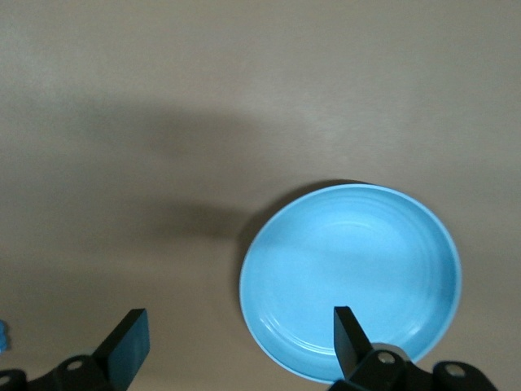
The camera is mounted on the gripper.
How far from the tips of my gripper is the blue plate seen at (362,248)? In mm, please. ~166 millimeters
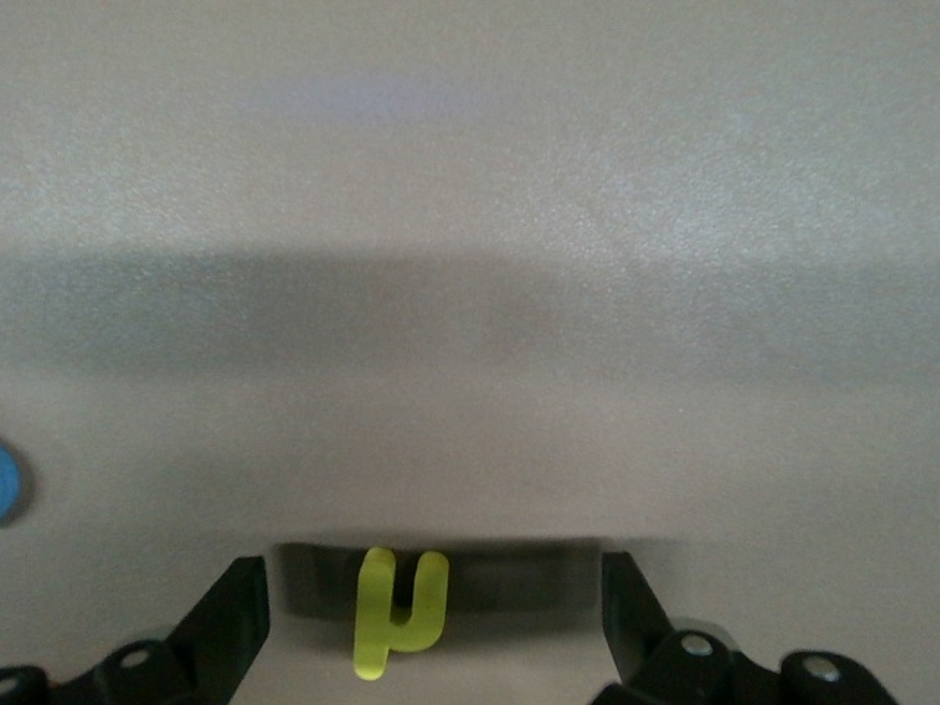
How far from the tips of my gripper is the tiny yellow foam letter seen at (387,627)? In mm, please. ~24 millimeters
